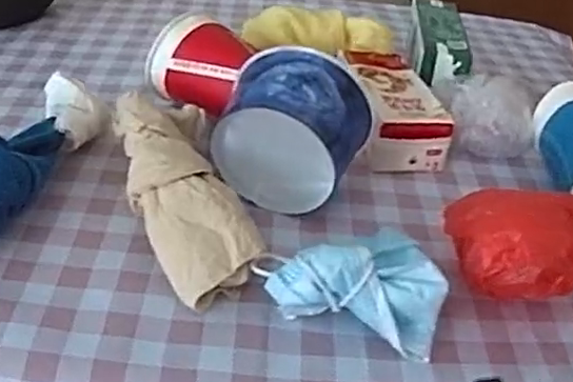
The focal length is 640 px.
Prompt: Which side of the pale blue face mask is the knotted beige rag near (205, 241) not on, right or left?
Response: right

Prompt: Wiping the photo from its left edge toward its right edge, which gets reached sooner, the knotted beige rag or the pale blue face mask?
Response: the knotted beige rag

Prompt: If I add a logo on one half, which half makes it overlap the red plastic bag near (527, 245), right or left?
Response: right

